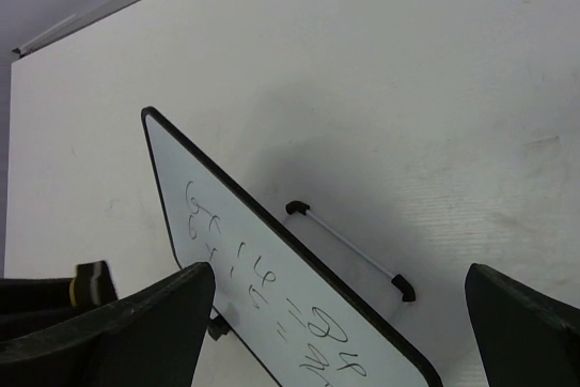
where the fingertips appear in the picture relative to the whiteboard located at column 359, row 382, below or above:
above
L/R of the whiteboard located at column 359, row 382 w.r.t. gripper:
right
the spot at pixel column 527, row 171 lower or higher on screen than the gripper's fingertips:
higher
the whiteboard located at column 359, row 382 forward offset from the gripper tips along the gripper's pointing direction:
0.2 inches
